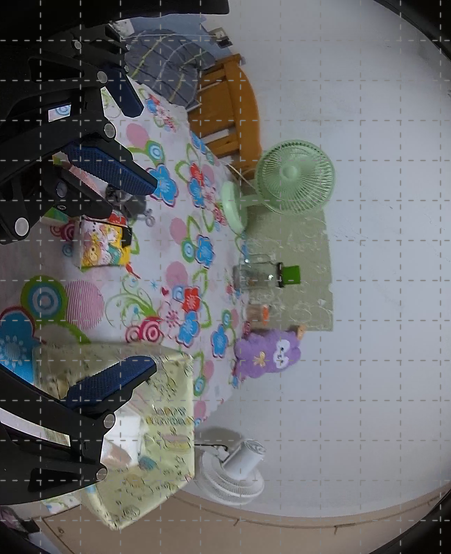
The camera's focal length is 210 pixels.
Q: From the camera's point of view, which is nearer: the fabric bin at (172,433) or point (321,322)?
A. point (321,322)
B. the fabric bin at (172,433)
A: B. the fabric bin at (172,433)
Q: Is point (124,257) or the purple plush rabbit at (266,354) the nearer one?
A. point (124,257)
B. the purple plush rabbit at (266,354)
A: A. point (124,257)
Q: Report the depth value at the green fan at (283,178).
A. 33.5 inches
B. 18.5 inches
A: B. 18.5 inches
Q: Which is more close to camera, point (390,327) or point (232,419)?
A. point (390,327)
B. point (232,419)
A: A. point (390,327)
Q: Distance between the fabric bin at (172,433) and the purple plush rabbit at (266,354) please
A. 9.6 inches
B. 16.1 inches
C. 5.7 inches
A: B. 16.1 inches
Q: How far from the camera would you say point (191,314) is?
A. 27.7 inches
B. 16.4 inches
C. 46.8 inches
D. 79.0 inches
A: B. 16.4 inches
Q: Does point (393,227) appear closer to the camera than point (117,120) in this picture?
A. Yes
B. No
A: B. No
